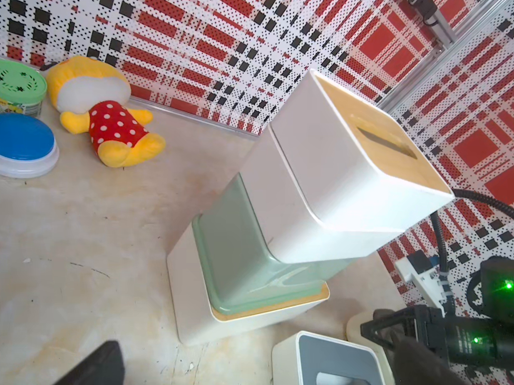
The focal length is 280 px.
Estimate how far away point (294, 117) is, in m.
0.25
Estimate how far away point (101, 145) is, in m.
0.40
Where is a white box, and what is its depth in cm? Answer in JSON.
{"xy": [371, 185], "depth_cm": 20.2}
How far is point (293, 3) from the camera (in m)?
0.57
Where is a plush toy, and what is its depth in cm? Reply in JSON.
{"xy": [88, 88], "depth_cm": 42.0}
